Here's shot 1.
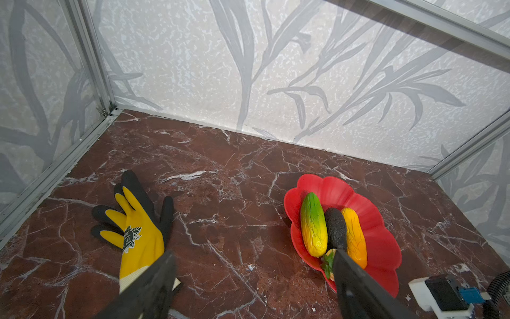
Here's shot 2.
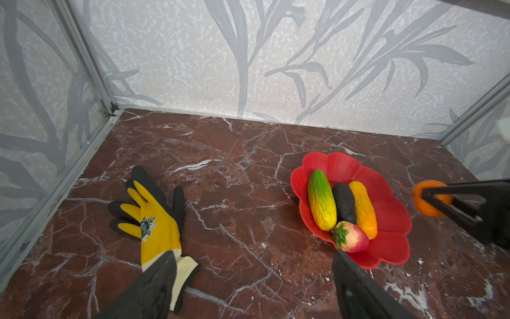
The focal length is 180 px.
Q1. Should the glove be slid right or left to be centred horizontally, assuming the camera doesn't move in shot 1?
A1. right

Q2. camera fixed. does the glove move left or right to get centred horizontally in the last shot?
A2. right

